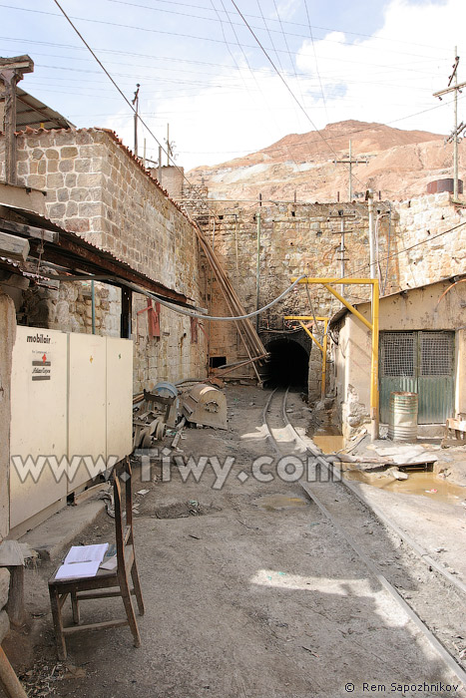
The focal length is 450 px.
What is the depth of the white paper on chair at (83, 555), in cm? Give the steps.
Edge pixels: (65, 557), (106, 553)
Actual size ≈ 29.3 cm
Apparent size = √((106 − 65)² + (557 − 553)²) = 41 px
Depth = focal length × actual size / apparent size = 450 × 29.3 / 41 = 321.6 cm
